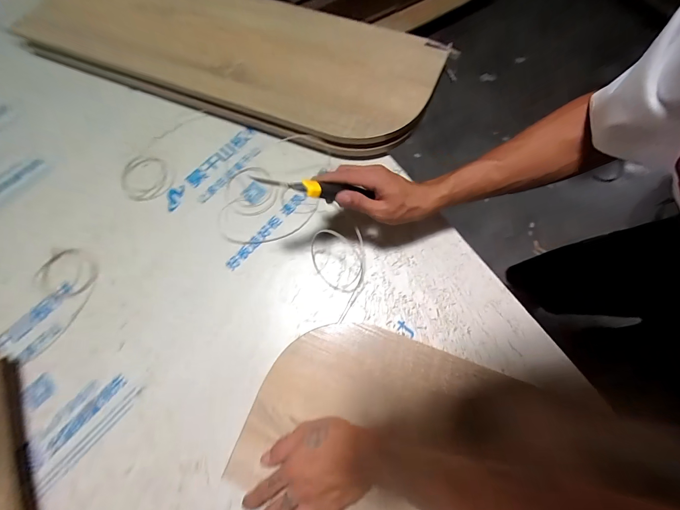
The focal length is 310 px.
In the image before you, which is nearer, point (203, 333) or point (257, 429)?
point (257, 429)

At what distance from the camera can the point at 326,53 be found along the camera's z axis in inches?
21.27

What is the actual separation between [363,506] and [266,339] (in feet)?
0.744

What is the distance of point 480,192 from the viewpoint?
404 mm

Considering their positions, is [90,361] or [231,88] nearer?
[90,361]

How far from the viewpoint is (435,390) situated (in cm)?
39.2

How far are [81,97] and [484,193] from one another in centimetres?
73.6

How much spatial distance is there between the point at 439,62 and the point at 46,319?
742 millimetres

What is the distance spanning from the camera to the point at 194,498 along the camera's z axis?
37.7 cm

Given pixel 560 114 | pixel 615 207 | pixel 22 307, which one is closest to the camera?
pixel 560 114

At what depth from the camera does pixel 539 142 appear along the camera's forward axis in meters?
0.372

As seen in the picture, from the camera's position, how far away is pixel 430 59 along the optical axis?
0.551 m

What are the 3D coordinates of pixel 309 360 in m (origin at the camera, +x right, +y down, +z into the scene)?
(-0.040, 0.138, 0.408)

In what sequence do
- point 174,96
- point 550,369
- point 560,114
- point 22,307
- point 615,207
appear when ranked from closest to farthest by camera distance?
point 560,114
point 550,369
point 22,307
point 174,96
point 615,207

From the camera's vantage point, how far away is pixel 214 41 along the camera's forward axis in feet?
1.888

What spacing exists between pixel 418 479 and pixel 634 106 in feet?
1.278

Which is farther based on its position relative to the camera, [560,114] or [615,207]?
[615,207]

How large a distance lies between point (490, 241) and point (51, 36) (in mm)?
1442

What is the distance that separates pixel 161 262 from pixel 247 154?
0.746 ft

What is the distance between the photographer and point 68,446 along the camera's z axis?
39.5 cm

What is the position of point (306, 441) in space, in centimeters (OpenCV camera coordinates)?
(-3.9, 21.3, 35.5)

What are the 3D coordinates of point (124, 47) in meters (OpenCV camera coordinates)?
(-0.399, -0.383, 0.575)

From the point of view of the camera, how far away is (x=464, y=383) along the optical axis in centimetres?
39.3
